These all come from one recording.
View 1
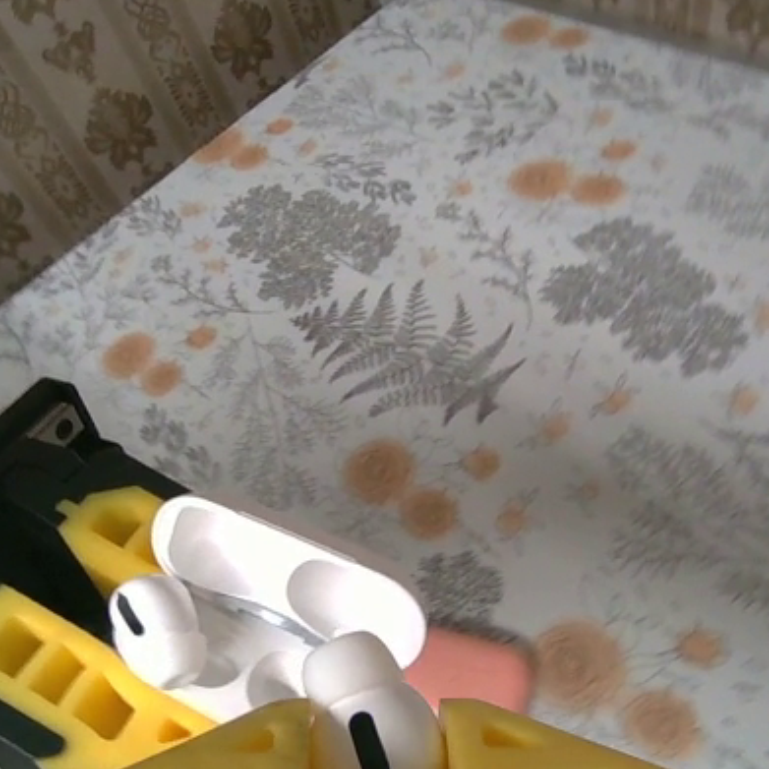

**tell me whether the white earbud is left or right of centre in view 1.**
left

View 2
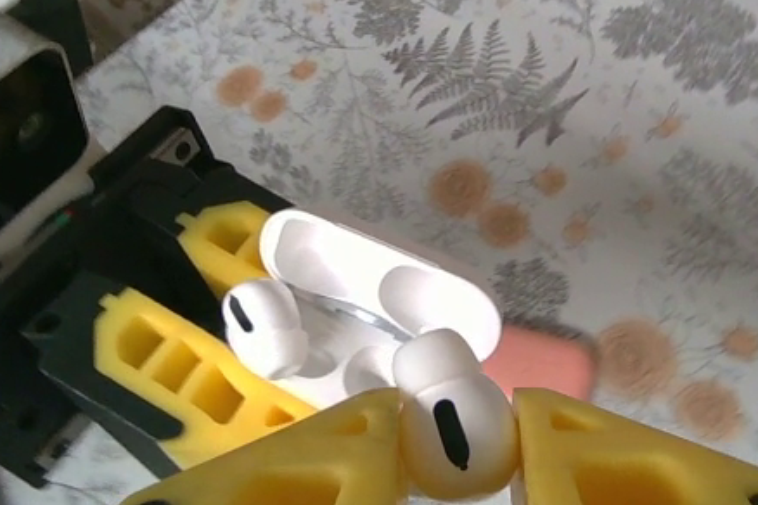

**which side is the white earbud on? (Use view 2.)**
left

